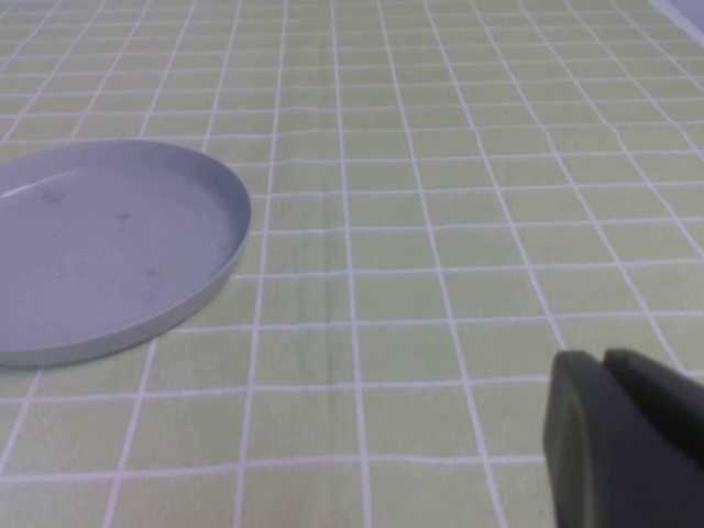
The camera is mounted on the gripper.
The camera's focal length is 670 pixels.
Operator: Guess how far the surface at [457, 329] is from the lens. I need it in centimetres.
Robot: 34.4 centimeters
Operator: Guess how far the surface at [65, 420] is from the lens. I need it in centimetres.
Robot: 29.8 centimeters
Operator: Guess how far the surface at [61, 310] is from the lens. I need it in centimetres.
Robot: 35.1 centimeters
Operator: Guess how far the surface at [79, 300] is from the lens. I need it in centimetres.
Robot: 35.7 centimeters
